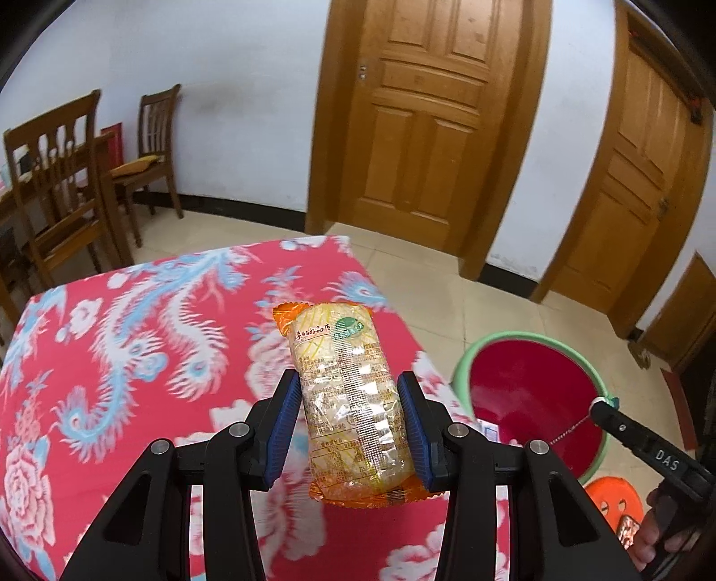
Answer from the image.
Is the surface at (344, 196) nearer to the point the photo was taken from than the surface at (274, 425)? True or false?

False.

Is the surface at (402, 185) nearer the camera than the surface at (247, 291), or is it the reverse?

The surface at (247, 291), by the look of it.

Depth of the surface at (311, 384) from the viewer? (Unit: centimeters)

Maybe 10.9 cm.

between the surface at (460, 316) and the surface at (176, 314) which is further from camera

That would be the surface at (460, 316).

